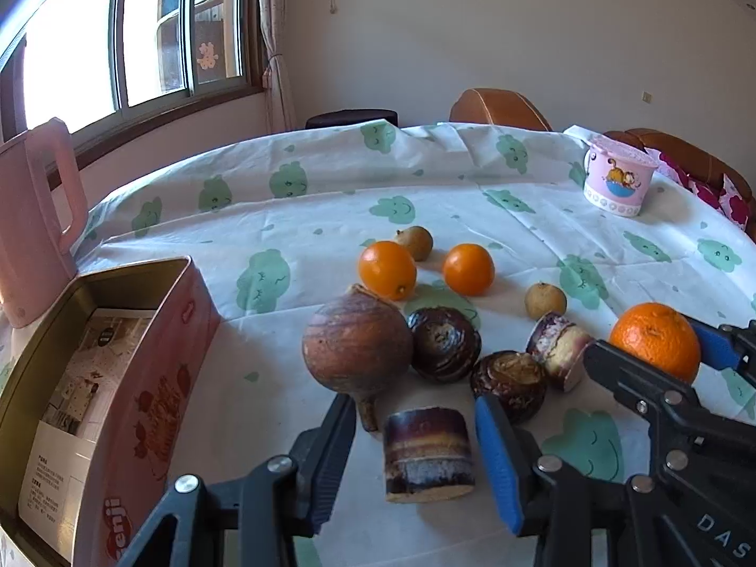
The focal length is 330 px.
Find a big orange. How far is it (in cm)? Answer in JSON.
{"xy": [387, 267], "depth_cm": 18.9}
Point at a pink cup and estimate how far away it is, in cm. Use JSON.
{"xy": [620, 171], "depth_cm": 30.5}
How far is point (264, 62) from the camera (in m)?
1.483
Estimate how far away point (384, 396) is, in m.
0.153
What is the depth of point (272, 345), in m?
0.173
